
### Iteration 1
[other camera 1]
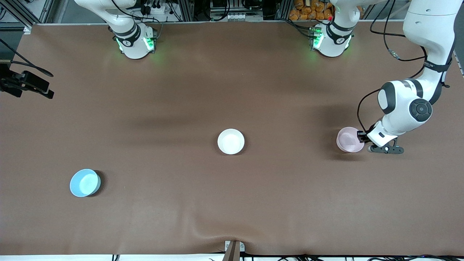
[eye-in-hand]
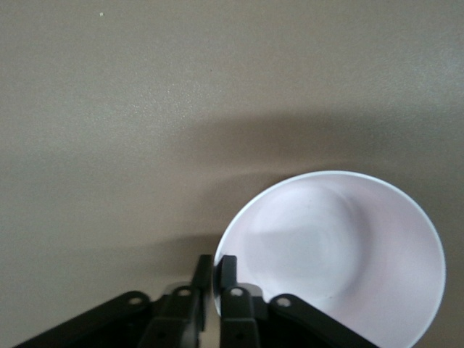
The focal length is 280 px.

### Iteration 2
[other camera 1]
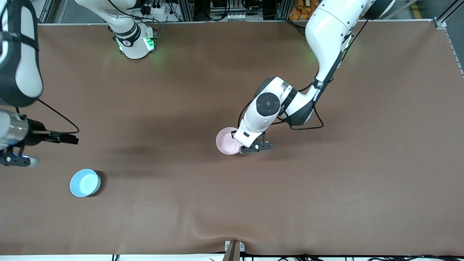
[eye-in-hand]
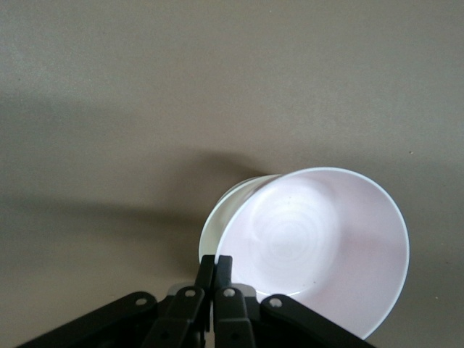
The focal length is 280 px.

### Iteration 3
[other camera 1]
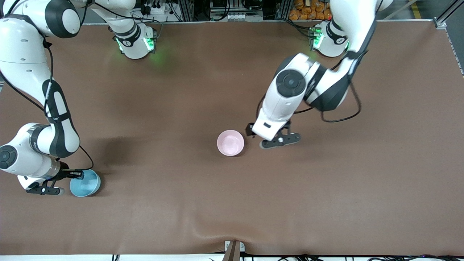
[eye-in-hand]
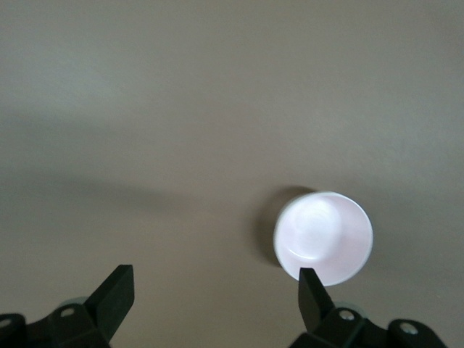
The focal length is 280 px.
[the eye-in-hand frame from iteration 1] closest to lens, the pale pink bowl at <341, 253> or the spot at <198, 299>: The spot at <198, 299>
